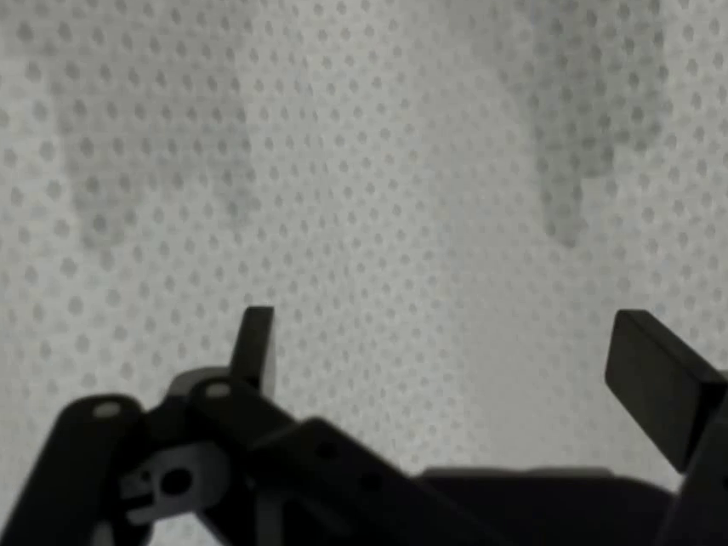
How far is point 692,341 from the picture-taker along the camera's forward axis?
19.3 cm

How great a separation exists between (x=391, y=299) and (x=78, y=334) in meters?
0.11

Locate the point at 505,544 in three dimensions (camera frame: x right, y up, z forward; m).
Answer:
(0.016, -0.032, 0.074)

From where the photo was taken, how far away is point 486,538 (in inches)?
2.91

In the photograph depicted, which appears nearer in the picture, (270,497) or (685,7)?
(270,497)

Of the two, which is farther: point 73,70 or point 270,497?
point 73,70

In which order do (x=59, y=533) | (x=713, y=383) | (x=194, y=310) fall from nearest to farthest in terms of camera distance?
(x=59, y=533), (x=713, y=383), (x=194, y=310)

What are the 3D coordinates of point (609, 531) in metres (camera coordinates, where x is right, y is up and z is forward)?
(0.033, -0.035, 0.087)

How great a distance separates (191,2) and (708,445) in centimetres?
17.6

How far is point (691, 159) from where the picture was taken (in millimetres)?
187

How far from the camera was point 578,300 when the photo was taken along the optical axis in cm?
19.8

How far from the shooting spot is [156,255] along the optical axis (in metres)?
0.17

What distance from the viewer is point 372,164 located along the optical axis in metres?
0.23

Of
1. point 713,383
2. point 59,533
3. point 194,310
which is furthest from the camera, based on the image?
point 194,310

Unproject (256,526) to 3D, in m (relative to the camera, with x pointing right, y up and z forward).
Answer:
(-0.017, -0.040, 0.099)

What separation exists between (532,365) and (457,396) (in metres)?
0.04

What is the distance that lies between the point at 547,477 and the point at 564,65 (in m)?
0.13

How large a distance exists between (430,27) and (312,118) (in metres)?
0.05

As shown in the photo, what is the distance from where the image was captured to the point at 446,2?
0.694 feet

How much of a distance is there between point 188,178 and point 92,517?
0.391 ft

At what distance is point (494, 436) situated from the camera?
0.772 ft

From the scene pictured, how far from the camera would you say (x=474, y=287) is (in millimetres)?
227
